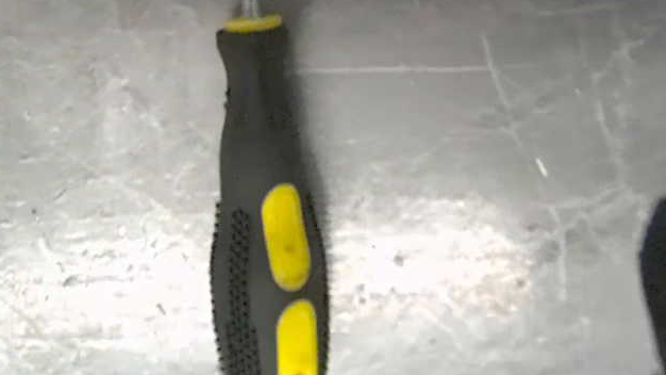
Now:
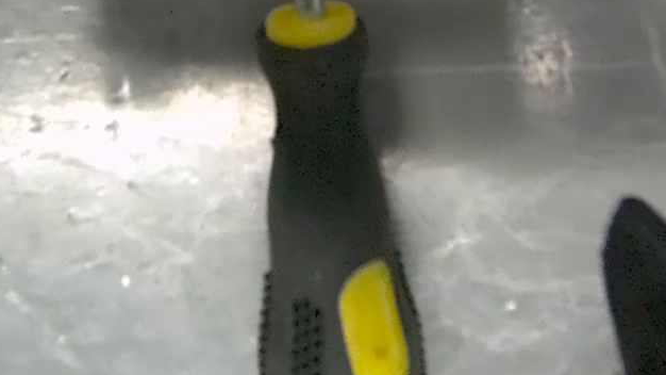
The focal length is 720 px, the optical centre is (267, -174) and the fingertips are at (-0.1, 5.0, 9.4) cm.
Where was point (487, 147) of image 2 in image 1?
[377, 129]
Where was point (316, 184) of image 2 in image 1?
[251, 126]
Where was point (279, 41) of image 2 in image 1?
[230, 30]
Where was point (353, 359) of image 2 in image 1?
[269, 250]
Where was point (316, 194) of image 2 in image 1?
[251, 133]
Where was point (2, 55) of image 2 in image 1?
[51, 54]
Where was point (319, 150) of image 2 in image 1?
[255, 104]
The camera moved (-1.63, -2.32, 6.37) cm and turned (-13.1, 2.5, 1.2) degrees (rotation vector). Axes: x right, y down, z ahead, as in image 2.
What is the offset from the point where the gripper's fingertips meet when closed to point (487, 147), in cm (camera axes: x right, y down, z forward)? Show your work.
Match in image 1: (377, 129)
Lens distortion: small
With the camera's turn undone = (377, 129) rotated by (13.1, -2.5, -1.2) degrees = (343, -54)
Disparity in y = -54 - 147 = -201 px
Pixels from centre = -54 - (-174) = 120 px
Depth = (focal length · move down - pixels from centre · move ahead) / disparity = (720 · (-2.32) - 120 · 6.37) / (-201) = (-1670.4 - 764.4) / (-201) = -2434.8 / (-201) = 12.1 cm
Right of the camera ≈ 3.7 cm
Down from the camera ≈ 5.1 cm
From the fingertips = (right, down, depth) - fingertips = (3.7, 5.1, 12.1) - (-0.1, 5.0, 9.4) = (3.8, 0.1, 2.7) cm
Between the fingers? no
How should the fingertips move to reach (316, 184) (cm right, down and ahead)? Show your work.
Match in image 1: (251, 126)
Lens distortion: small
With the camera's turn undone = (251, 126) rotated by (13.1, -2.5, -1.2) degrees = (226, -52)
Disparity in y = -52 - 184 = -236 px
Pixels from centre = -52 - (-174) = 122 px
Depth = (focal length · move down - pixels from centre · move ahead) / disparity = (720 · (-2.32) - 122 · 6.37) / (-236) = (-1670.4 - 777.14) / (-236) = -2447.54 / (-236) = 10.4 cm
Right of the camera ≈ 0.7 cm
Down from the camera ≈ 4.8 cm
From the fingertips = (right, down, depth) - fingertips = (0.7, 4.8, 10.4) - (-0.1, 5.0, 9.4) = (0.8, -0.2, 1.0) cm
Between the fingers? maybe
